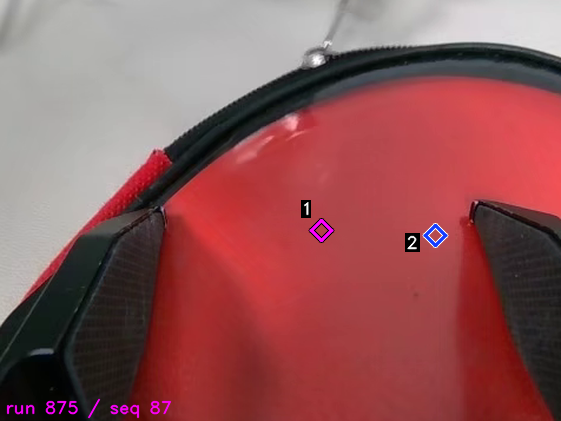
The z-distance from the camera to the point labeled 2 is one hundred four millimetres.
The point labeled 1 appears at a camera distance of one hundred four millimetres.
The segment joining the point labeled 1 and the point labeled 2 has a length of twenty-five millimetres.
